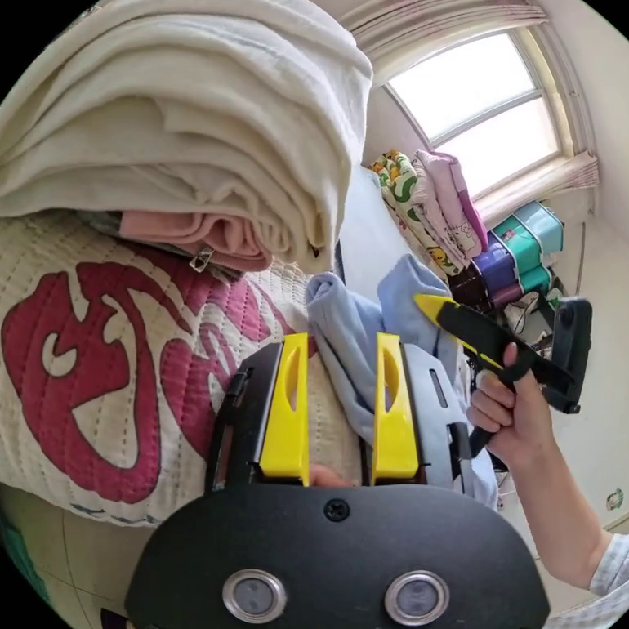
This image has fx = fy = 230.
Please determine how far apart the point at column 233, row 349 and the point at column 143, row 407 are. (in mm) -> 67 mm
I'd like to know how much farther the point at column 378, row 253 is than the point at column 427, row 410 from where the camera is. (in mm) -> 398 mm
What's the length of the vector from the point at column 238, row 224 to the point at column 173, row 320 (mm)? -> 68 mm
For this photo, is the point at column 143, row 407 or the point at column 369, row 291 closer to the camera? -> The point at column 143, row 407
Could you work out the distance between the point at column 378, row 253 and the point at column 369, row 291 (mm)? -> 172 mm
